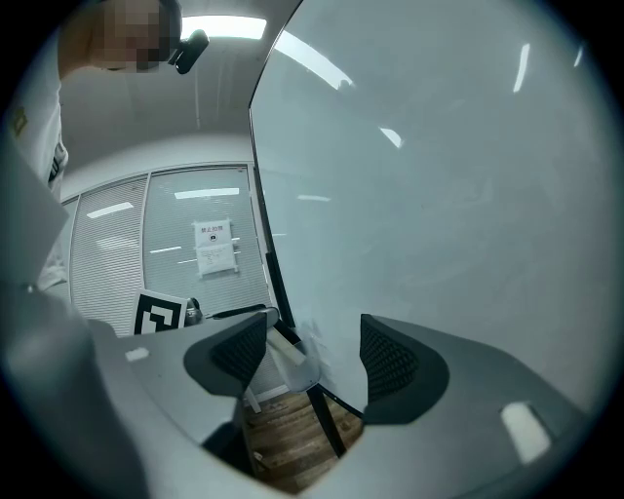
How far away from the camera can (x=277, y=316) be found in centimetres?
19.3

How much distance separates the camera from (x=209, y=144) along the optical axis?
1304 mm

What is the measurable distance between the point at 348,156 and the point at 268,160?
0.230 m

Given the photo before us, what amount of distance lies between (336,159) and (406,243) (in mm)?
107

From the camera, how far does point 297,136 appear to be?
188 mm

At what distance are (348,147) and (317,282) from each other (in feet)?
0.552

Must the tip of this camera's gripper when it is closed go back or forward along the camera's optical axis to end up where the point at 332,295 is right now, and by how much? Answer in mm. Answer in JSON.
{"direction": "forward", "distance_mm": 74}

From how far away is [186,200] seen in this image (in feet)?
3.629

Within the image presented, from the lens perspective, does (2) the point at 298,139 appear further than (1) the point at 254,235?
No

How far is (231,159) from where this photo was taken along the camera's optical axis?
1385 millimetres

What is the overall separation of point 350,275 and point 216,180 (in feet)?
5.487

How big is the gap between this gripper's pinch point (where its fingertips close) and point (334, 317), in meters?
0.094

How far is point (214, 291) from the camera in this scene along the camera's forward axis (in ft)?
3.495

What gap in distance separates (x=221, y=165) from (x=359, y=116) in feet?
5.747

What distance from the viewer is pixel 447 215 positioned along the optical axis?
73 millimetres

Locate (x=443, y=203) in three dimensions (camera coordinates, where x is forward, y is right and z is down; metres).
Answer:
(0.073, 0.083, -0.028)

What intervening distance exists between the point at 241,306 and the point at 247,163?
1482 mm

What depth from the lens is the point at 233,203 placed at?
51.63 inches

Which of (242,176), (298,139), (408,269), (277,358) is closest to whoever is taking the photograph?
(408,269)

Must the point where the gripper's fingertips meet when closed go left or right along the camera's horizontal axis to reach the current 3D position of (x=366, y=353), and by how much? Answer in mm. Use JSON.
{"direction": "right", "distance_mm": 40}

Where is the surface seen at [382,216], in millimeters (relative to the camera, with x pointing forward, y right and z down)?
(112, 58, -25)

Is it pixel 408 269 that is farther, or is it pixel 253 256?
pixel 253 256

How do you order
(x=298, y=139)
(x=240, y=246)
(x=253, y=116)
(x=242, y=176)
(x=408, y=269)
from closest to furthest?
(x=408, y=269) → (x=298, y=139) → (x=253, y=116) → (x=240, y=246) → (x=242, y=176)

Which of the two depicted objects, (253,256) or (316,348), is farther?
(253,256)

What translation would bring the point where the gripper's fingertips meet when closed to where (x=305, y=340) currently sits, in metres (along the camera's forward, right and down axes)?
(0.121, -0.004, 0.107)

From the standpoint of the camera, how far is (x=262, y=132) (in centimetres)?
30.3

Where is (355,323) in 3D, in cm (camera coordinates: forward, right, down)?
(15.3, 4.9, 8.6)
